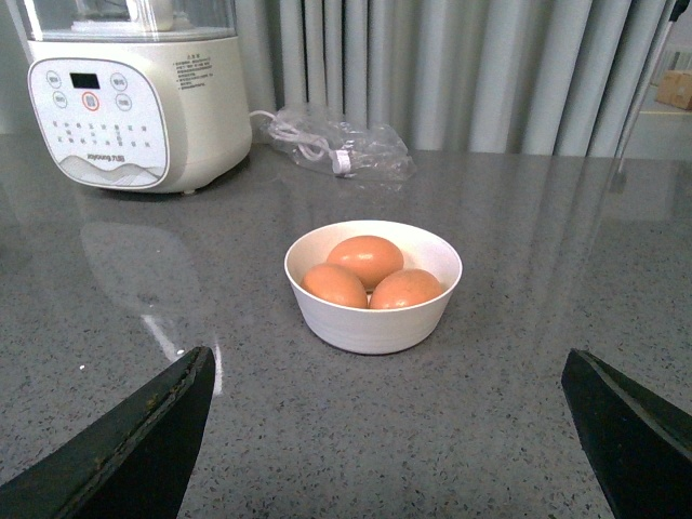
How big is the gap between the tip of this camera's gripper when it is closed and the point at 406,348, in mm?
187

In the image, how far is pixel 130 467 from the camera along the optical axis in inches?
2.67

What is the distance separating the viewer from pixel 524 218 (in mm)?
461

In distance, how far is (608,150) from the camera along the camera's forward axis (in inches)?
25.70

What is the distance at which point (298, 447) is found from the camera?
8.61 inches

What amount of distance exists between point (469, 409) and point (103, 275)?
0.306 metres

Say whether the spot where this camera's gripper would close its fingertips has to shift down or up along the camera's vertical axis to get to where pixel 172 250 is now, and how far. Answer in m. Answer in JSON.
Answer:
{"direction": "up", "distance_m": 0.036}

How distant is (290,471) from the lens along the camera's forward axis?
0.678 feet

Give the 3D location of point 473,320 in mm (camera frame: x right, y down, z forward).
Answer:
(90, 40, 308)

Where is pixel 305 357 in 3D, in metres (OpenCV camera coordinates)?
(-0.026, 0.059, 0.274)

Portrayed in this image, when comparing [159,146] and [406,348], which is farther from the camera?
[159,146]

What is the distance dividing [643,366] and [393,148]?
1.264 ft

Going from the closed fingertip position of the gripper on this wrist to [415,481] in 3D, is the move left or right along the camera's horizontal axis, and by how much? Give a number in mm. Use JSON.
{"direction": "right", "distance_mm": 25}

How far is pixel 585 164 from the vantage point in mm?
620

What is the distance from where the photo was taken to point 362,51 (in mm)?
622

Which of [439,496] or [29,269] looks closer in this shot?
[439,496]

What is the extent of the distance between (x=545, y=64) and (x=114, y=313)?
638 millimetres

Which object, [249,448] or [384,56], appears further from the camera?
[384,56]

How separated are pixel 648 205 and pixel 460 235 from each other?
25.0cm

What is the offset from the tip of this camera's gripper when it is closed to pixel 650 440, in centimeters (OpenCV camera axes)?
(4.6, 0.9, -2.5)

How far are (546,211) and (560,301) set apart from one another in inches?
7.33

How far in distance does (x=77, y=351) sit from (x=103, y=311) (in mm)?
43

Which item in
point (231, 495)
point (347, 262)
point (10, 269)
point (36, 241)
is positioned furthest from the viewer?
point (36, 241)

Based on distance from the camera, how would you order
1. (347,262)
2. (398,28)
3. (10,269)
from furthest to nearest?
(398,28), (10,269), (347,262)

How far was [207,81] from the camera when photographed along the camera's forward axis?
0.458m

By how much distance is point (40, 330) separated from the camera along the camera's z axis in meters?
0.296

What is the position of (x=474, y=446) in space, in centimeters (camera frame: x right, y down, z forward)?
(6.5, 9.3, 21.9)
